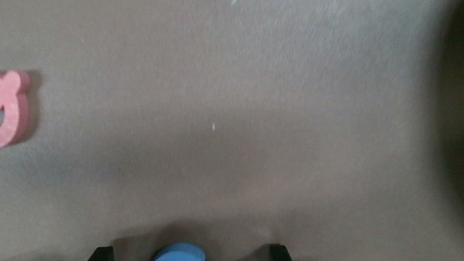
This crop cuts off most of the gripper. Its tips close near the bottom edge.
In the tool frame, the pink round letter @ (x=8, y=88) is offset from the fingertips by 7cm to the left, 8cm up and 2cm back.
